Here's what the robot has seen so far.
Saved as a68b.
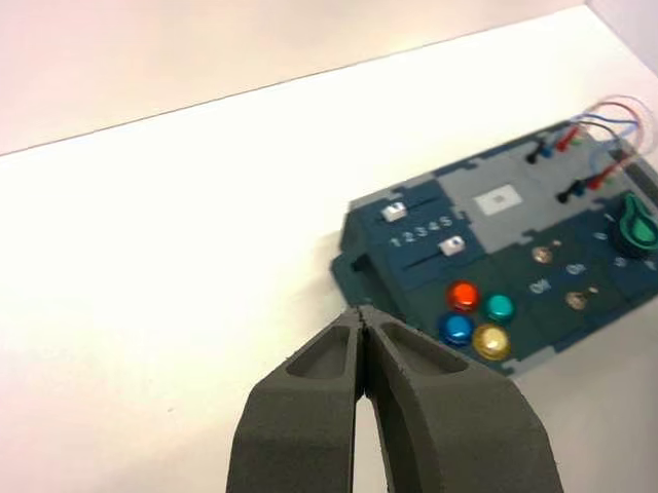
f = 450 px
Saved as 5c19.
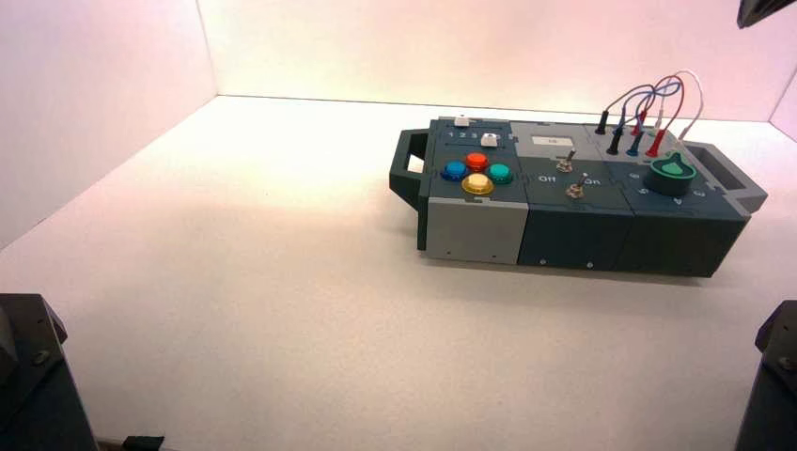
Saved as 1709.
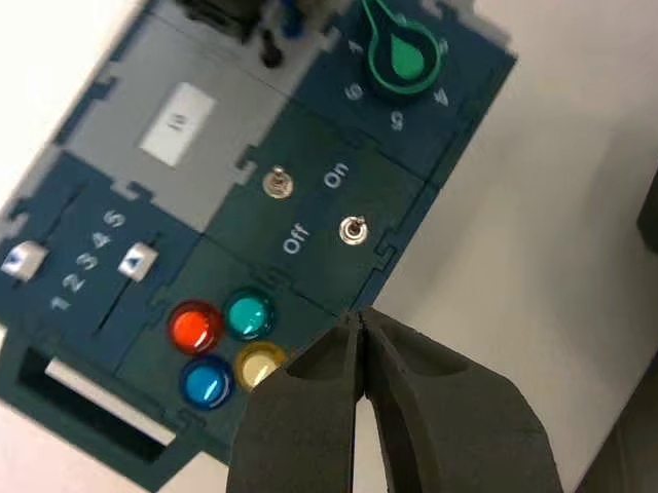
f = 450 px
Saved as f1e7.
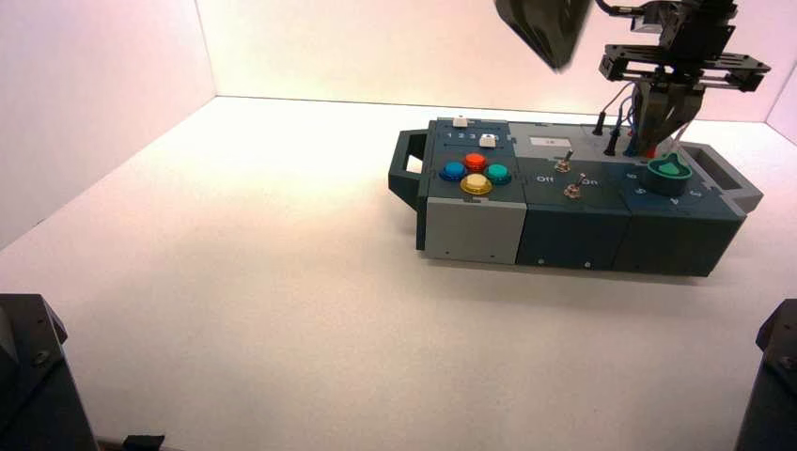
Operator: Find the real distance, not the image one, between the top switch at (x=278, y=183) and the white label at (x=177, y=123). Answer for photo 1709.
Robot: 7.2 cm.
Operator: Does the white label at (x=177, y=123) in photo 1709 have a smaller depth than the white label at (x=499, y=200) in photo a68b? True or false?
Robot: True.
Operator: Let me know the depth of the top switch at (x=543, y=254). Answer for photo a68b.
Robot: 44.6 cm.
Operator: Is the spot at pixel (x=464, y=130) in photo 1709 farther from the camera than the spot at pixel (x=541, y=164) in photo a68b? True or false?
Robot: False.
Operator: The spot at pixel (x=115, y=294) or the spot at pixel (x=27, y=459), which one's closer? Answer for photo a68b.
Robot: The spot at pixel (x=27, y=459).
